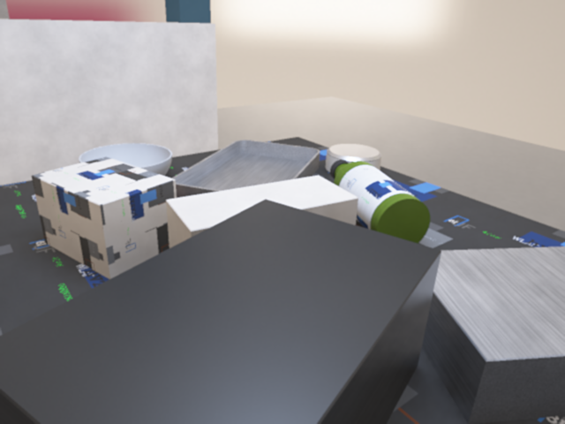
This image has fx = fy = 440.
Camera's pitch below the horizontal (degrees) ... 24
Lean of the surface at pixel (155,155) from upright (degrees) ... 22
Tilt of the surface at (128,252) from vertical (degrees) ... 0
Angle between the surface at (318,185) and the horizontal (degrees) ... 0
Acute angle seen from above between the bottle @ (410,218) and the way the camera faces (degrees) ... 16
